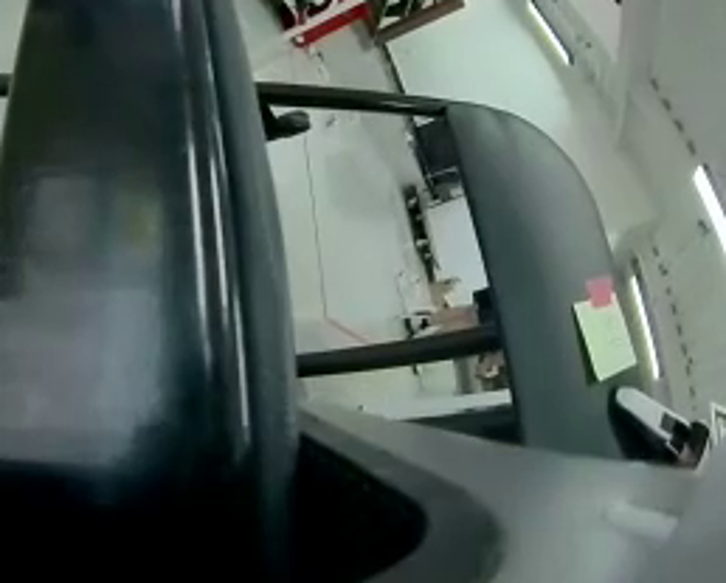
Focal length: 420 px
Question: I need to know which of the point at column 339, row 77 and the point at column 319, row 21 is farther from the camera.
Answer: the point at column 339, row 77

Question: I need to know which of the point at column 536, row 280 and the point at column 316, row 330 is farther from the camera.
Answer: the point at column 316, row 330

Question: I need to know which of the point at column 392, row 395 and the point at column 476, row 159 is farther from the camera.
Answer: the point at column 392, row 395

